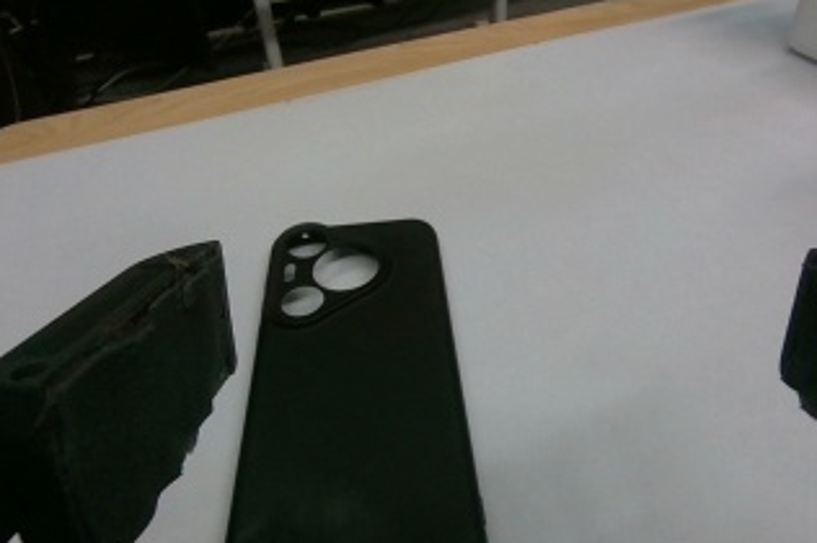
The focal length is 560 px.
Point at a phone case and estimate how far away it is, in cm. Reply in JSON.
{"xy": [352, 389], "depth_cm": 20.4}
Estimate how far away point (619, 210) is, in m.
0.294
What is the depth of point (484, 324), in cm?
23.9
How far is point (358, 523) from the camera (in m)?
0.169
